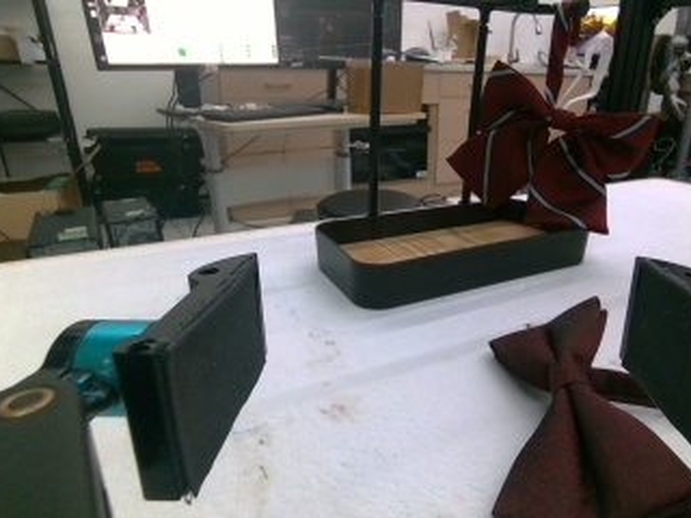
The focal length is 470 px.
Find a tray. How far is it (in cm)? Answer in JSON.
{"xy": [376, 264], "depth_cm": 28.0}
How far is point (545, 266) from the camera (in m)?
0.348
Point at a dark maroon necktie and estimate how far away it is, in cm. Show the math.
Location: (510, 156)
Edge pixels: (487, 84), (639, 161)
Size in pixels = √((639 - 487)² + (161 - 84)²) = 170 px
Real size ≈ 12.9 cm
Depth = focal length × real size / size in pixels = 470 × 12.9 / 170 = 35.7 cm
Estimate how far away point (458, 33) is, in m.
2.840
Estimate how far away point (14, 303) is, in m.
0.294
